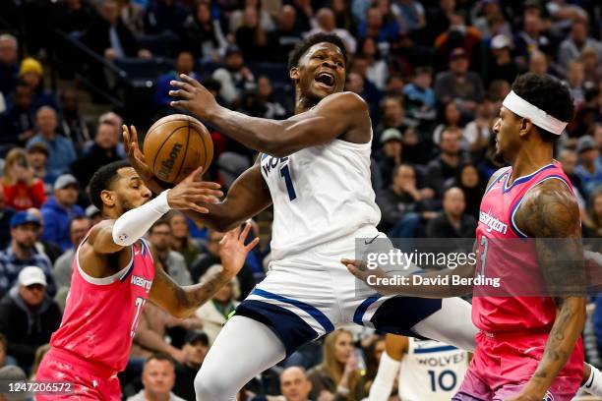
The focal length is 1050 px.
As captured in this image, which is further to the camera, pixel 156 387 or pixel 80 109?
pixel 80 109

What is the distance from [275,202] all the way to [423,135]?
29.8ft

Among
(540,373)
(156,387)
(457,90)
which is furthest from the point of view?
(457,90)

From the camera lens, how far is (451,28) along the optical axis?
16828 millimetres

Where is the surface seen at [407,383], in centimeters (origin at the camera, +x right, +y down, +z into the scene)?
(84, 145, 828)

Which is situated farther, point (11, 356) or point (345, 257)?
point (11, 356)

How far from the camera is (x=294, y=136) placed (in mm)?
5203

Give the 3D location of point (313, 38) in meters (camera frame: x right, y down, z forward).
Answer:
(0.07, -0.92, 5.95)

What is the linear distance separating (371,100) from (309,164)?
31.9 feet

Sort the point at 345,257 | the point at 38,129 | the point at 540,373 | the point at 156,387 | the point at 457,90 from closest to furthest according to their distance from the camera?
the point at 540,373 → the point at 345,257 → the point at 156,387 → the point at 38,129 → the point at 457,90

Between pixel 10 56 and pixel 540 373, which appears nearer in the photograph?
pixel 540 373

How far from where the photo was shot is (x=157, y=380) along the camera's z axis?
26.9ft

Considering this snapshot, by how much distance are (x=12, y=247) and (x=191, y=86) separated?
506 cm

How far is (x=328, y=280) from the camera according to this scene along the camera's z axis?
530cm

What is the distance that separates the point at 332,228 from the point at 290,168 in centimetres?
41

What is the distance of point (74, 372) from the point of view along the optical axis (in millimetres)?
5773

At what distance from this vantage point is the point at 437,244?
18.8ft

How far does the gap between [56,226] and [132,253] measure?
4976 millimetres

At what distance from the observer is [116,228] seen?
5496 millimetres

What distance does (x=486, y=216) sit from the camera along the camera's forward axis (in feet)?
16.3

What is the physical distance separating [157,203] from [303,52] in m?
1.24

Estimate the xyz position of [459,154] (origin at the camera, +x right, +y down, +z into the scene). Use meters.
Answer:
(2.03, -0.58, 13.41)

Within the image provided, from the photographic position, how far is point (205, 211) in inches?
216
